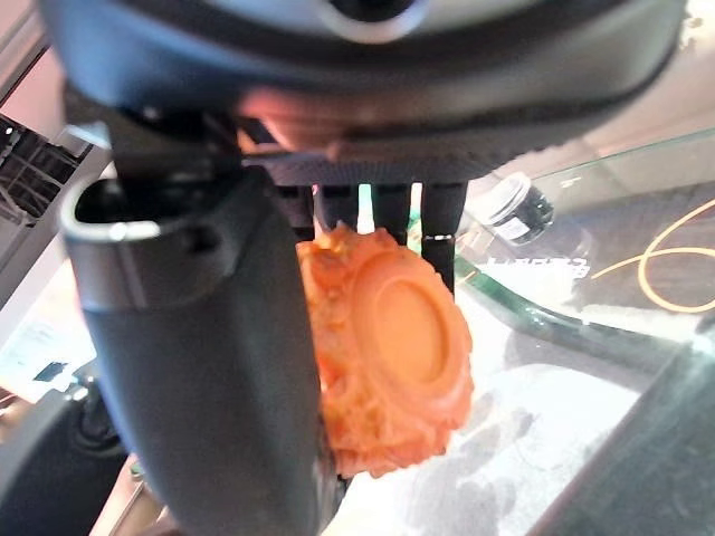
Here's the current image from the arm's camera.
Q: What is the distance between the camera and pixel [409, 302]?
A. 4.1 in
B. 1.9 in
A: A.
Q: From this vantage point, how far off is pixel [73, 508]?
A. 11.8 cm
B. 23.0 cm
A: A.
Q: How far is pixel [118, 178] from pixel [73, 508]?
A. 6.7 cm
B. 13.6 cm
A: B.
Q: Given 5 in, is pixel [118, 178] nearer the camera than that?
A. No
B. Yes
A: B.
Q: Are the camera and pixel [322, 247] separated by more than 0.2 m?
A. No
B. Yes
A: A.
